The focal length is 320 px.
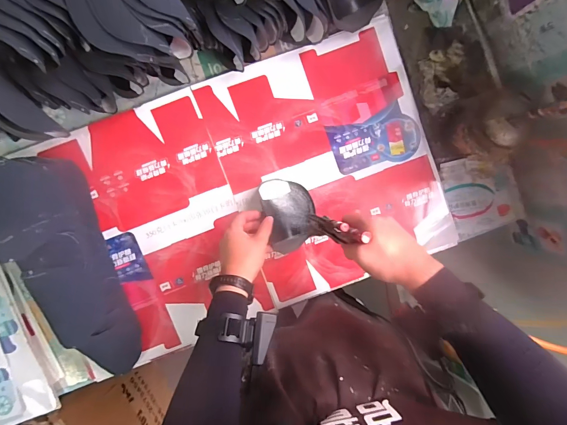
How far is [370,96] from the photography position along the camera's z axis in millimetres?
624

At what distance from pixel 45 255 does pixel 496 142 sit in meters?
0.735

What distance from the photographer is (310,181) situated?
635mm

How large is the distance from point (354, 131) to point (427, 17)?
262 mm

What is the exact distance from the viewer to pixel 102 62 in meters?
0.531

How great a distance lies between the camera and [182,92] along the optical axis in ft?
1.992

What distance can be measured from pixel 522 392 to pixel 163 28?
25.02 inches

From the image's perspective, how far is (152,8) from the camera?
432 mm

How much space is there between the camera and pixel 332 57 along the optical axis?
62.3 cm

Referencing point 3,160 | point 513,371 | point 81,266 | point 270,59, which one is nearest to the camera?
point 513,371

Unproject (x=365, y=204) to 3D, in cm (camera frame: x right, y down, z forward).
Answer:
(16.5, -1.6, 64.4)

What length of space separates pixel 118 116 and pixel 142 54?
0.209 m

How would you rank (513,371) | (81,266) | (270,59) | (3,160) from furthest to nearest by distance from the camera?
(270,59) → (81,266) → (3,160) → (513,371)

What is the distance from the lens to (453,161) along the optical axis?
0.631 metres

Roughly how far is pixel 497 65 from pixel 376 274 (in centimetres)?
52.1

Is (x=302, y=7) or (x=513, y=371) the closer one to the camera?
(x=513, y=371)

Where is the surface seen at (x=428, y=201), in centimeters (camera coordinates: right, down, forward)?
(29.4, -2.3, 64.8)

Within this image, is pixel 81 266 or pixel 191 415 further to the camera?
pixel 81 266

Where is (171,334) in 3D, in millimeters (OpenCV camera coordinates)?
(-226, 246, 650)

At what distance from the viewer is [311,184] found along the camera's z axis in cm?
63.6

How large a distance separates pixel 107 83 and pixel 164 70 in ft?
0.324

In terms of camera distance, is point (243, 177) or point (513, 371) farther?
point (243, 177)

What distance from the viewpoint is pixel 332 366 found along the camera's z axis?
404 millimetres
